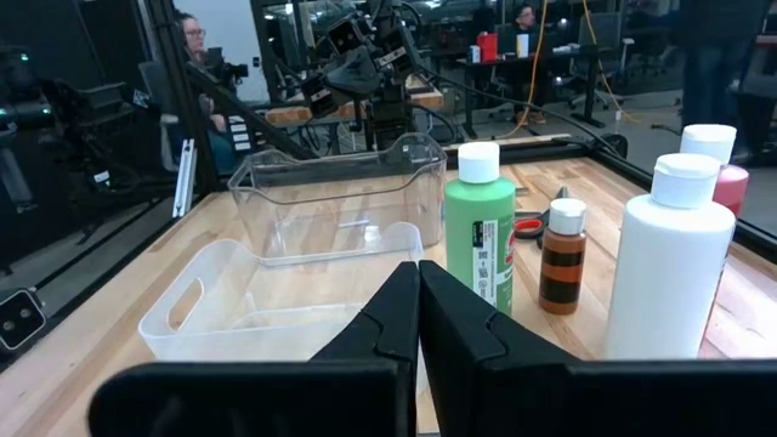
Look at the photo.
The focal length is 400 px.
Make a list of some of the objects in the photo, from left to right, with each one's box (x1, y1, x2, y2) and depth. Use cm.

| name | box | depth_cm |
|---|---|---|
| green bottle | [444, 142, 515, 316] | 25.1 |
| red container | [476, 34, 498, 62] | 397.6 |
| office chair | [488, 24, 516, 119] | 439.2 |
| scissors | [514, 186, 568, 249] | 49.5 |
| brown bottle | [539, 199, 586, 314] | 31.9 |
| office chair | [568, 12, 635, 110] | 438.9 |
| white bottle | [605, 154, 736, 359] | 20.4 |
| office chair | [624, 28, 670, 78] | 452.9 |
| pink bottle | [680, 125, 749, 217] | 24.4 |
| red container | [713, 164, 749, 217] | 24.5 |

